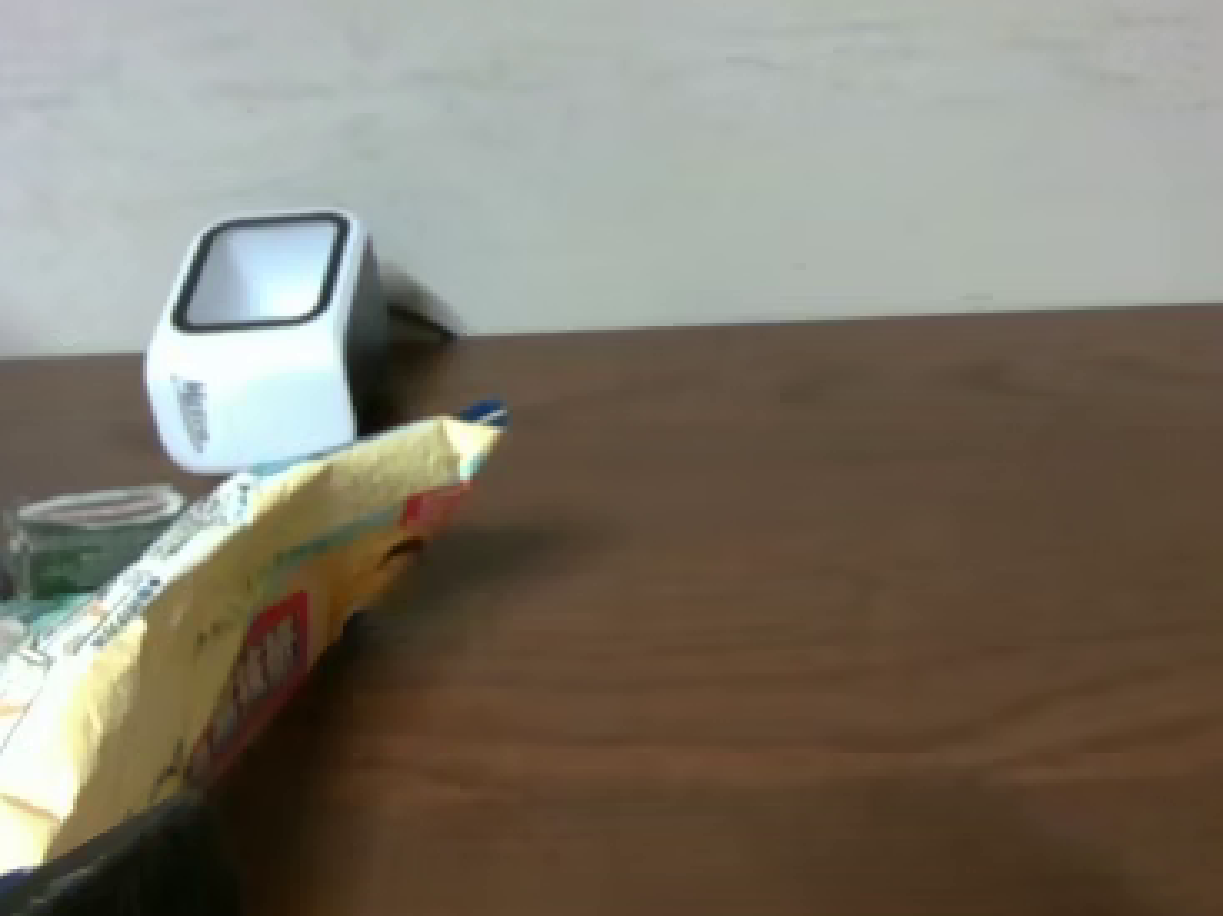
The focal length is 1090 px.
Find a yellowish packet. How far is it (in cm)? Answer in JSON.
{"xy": [131, 694], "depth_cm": 24.4}
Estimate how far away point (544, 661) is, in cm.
37.5
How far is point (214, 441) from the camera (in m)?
0.48
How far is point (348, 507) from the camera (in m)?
0.32
